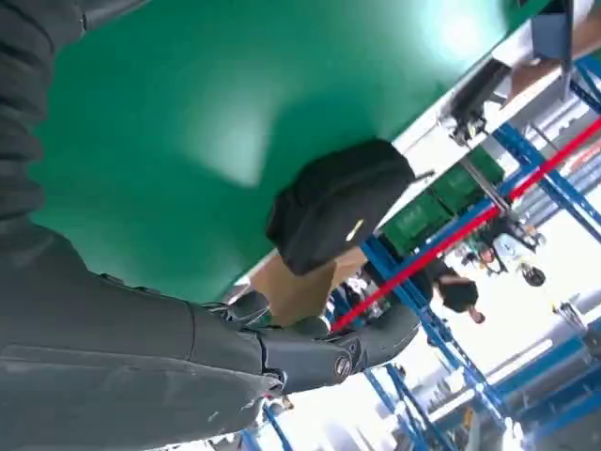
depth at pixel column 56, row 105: 33.1 cm
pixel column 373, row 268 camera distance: 294.5 cm
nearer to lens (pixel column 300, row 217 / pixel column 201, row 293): Pixel column 300, row 217
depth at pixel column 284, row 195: 70.2 cm
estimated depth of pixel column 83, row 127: 36.2 cm
